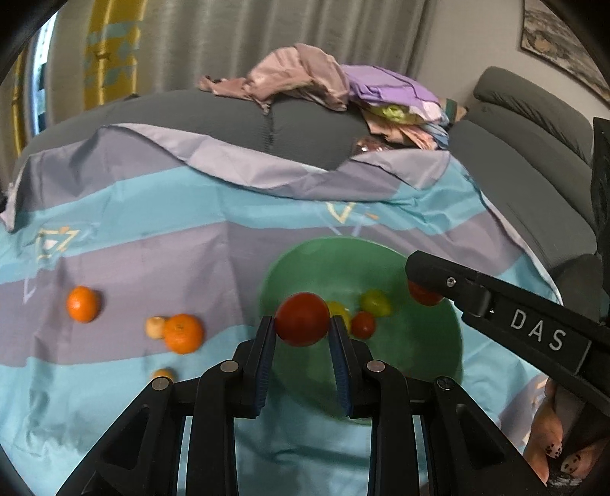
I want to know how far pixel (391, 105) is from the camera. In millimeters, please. ~464 millimeters
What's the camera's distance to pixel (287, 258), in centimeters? ~23.0 centimeters
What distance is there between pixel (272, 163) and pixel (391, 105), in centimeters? ~34.0 centimeters
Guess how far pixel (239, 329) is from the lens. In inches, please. ~8.3 inches
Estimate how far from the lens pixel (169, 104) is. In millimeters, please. ~379 millimeters
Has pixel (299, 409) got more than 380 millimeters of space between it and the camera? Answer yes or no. no
